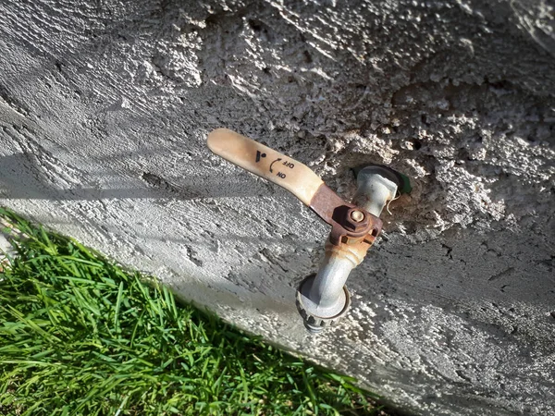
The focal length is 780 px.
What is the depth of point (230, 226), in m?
0.649
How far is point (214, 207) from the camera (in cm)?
63.6
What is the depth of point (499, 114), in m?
0.417
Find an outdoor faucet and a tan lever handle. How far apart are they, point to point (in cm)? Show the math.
Outdoor faucet: at (329, 208), depth: about 45.1 cm
Tan lever handle: at (265, 163), depth: about 43.8 cm
Difference across the image: about 4.5 cm
Depth difference = 45.1 - 43.8 = 1.3 cm
Distance = sqrt(difference across the image^2 + depth difference^2) = sqrt(4.5^2 + 1.3^2) = 4.7 cm
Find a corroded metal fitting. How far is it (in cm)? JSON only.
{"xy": [309, 305], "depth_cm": 50.8}
